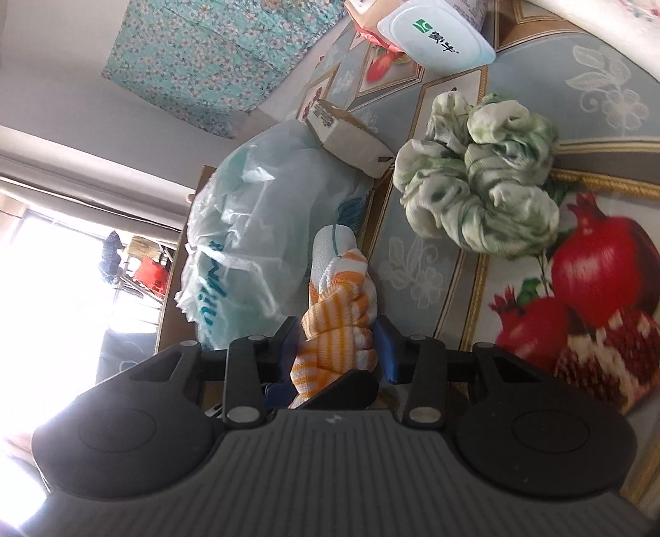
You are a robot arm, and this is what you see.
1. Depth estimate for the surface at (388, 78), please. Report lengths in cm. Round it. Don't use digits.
twenty-seven centimetres
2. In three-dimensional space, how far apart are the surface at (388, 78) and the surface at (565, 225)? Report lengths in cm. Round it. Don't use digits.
twenty-four centimetres
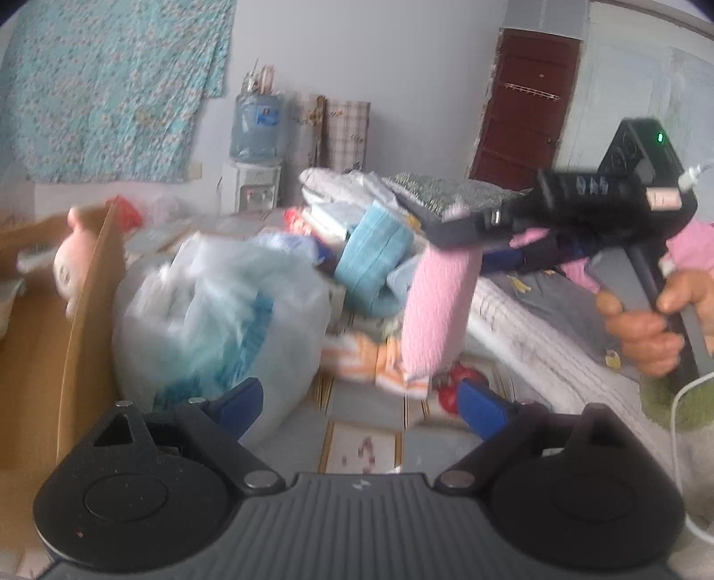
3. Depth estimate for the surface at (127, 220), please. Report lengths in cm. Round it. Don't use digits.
one hundred forty-four centimetres
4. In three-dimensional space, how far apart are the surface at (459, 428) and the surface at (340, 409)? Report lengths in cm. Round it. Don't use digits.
eleven centimetres
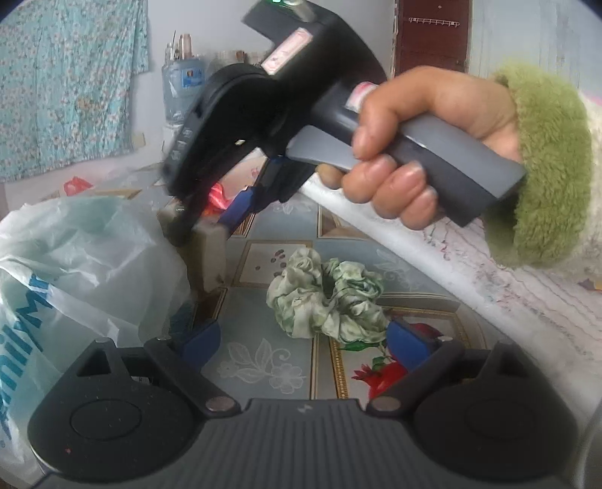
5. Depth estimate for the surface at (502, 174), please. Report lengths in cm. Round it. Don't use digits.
ten centimetres
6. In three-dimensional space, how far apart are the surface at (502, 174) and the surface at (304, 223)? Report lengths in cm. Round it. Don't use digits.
twenty-four centimetres
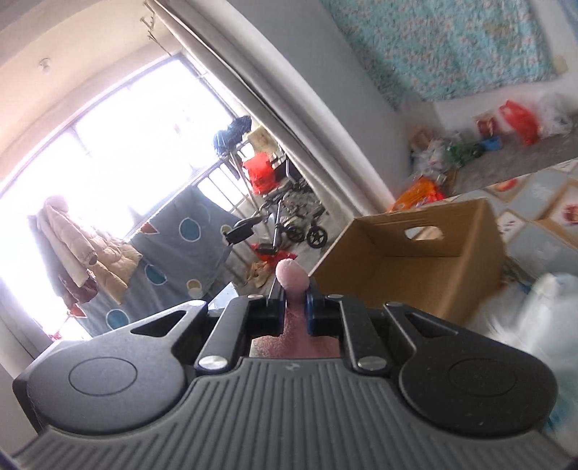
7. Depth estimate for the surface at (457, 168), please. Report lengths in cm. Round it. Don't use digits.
one hundred fifty-six centimetres
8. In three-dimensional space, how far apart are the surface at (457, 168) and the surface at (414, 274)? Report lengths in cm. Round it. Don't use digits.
one hundred fifty-one centimetres
